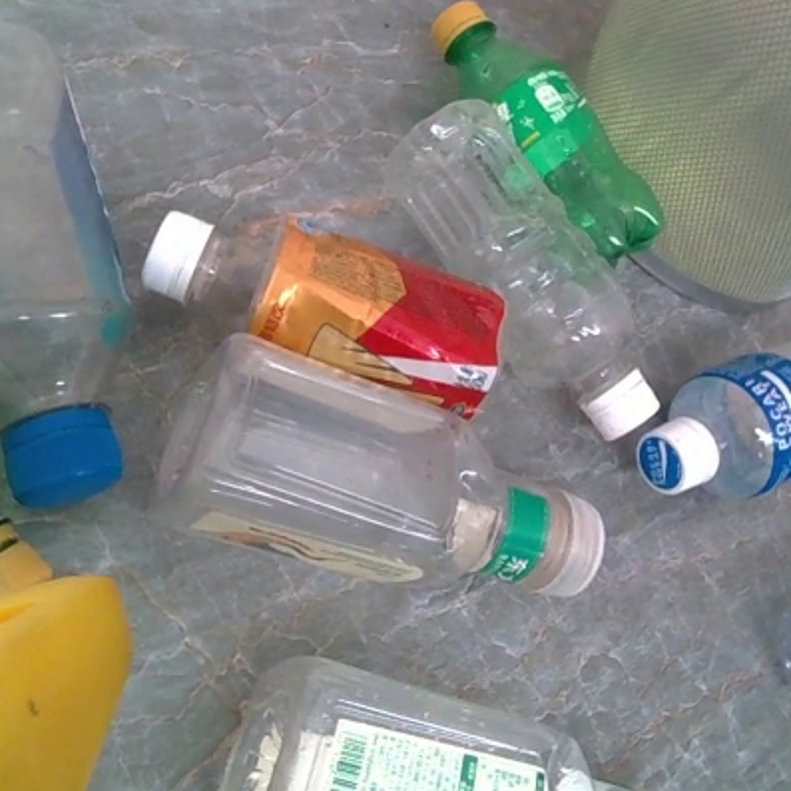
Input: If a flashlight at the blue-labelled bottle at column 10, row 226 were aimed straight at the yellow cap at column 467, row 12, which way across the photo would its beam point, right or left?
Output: right
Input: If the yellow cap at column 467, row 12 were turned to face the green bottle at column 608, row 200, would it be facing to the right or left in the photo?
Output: right
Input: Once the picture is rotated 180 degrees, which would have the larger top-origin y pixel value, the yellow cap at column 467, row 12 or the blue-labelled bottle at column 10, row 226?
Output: the yellow cap
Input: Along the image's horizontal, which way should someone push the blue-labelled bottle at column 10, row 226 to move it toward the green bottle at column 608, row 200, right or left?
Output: right
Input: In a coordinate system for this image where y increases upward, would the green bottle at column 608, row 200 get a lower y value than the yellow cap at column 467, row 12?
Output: yes
